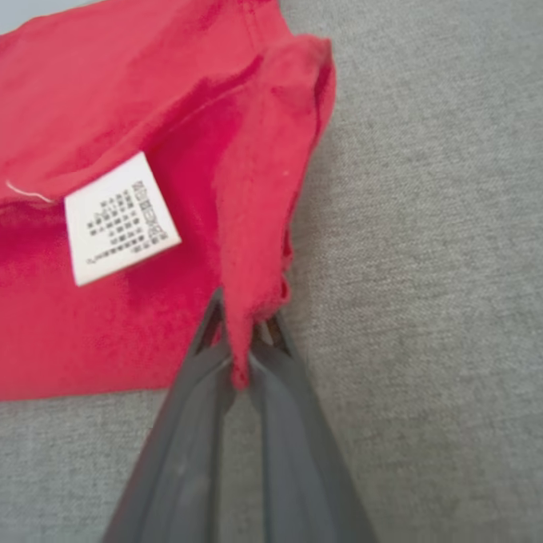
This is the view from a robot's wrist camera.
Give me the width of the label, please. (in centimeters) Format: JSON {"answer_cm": 2.7}
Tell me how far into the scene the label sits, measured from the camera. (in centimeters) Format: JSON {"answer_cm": 10.2}
